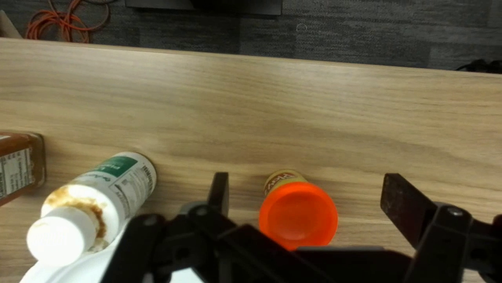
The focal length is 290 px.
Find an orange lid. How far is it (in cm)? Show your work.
Location: (299, 214)
Edge pixels: (258, 220), (336, 209)
Apparent size = √((336 - 258)² + (220 - 209)²) = 79 px
Physical size ≈ 5.0 cm
Depth = focal length · physical size / apparent size = 290 · 5.0 / 79 = 18.4 cm
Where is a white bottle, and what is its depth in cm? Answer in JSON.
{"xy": [89, 207], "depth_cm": 15.2}
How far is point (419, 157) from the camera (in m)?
0.236
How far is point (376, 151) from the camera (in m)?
0.234
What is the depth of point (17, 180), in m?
0.197
